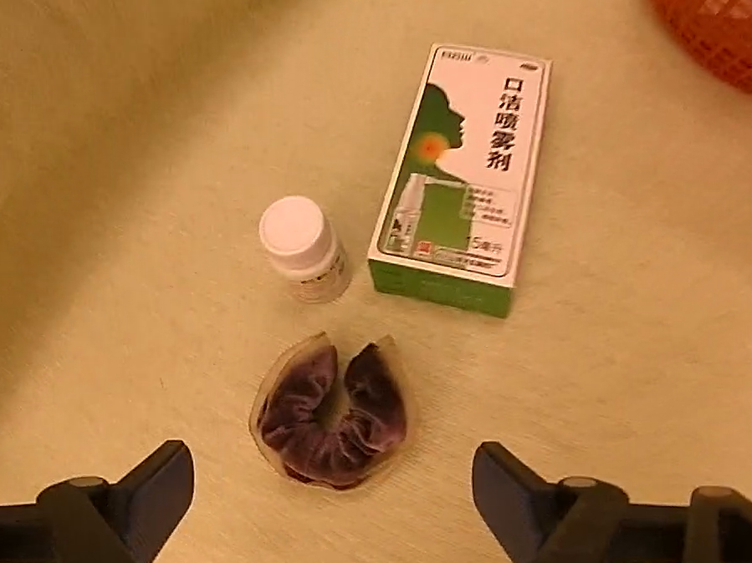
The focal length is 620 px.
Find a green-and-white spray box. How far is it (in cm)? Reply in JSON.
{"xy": [459, 180], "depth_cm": 21.9}
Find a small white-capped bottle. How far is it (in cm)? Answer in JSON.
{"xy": [304, 246], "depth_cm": 20.4}
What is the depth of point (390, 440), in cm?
18.8
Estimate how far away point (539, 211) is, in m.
0.240
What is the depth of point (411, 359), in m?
0.224
